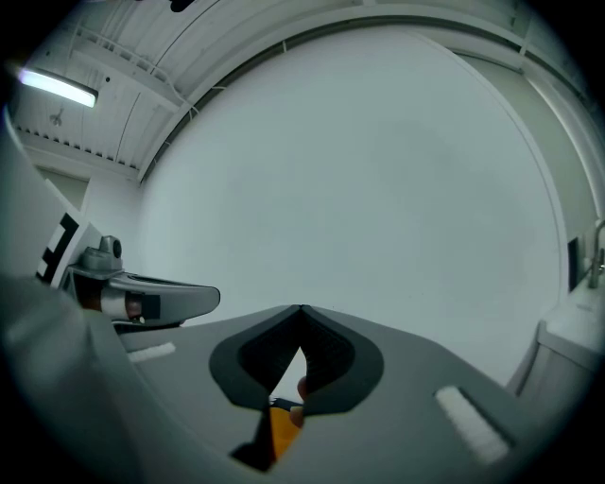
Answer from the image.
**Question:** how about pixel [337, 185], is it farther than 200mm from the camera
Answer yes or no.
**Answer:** Yes.

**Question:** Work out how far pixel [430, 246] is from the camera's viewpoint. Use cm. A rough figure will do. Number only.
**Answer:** 26

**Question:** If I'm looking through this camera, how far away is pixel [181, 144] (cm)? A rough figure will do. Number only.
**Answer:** 105

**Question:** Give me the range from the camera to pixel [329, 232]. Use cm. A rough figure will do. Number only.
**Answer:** 36

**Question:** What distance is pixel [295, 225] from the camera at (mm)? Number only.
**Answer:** 405

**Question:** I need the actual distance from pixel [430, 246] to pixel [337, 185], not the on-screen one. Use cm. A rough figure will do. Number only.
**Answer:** 28

